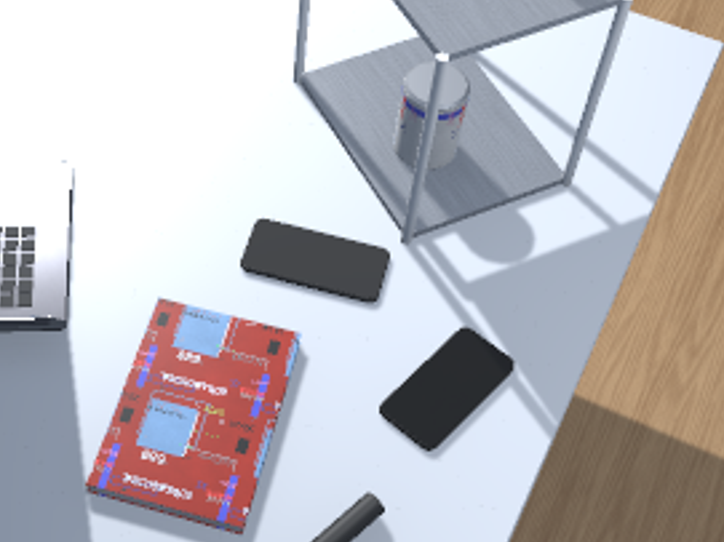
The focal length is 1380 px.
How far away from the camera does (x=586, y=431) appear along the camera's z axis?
2.175 metres

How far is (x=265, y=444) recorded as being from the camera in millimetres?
1382

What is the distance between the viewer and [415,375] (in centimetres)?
145.9

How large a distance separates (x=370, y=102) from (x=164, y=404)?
491mm

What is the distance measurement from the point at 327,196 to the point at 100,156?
272 millimetres

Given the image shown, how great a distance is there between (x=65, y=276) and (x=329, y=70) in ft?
1.450

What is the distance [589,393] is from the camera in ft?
7.270

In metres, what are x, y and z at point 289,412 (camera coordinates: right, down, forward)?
(-0.075, 0.145, 1.426)

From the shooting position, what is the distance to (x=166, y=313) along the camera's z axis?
1.462 meters

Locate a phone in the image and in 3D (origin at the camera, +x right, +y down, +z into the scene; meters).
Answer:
[316,260], at (-0.051, -0.012, 1.534)

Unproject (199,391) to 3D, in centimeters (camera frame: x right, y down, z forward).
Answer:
(-16.7, 12.3, 141.0)

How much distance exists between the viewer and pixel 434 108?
54.67 inches

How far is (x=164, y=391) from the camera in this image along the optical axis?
1405mm

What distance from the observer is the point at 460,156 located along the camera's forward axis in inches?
64.67

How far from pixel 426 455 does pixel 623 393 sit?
877 mm
